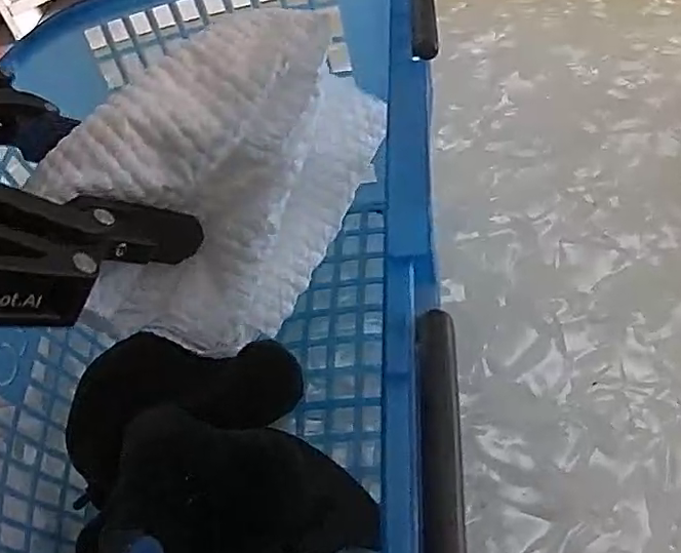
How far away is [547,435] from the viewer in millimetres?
228

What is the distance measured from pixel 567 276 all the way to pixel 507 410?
0.070 meters

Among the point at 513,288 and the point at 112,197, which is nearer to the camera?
the point at 112,197

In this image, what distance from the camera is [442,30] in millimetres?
396

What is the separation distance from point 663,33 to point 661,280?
204mm

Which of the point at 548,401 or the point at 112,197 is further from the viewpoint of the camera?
the point at 548,401

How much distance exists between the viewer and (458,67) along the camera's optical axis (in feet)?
1.200

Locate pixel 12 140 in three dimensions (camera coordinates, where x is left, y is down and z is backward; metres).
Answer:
(0.134, -0.058, -0.228)

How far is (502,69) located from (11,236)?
0.954 ft

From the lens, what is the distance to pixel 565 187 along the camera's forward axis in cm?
29.5

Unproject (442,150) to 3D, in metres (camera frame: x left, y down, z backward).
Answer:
(-0.052, -0.067, -0.325)

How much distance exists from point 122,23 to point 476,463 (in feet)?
0.814

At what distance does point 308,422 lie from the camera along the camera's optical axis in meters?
0.247

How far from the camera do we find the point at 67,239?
176 mm

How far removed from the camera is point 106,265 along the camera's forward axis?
19.4cm

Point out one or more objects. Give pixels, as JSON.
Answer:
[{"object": "basket", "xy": [418, 114]}, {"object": "towel", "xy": [244, 145]}]

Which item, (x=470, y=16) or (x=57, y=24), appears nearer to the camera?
(x=57, y=24)

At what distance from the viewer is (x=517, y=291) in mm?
266
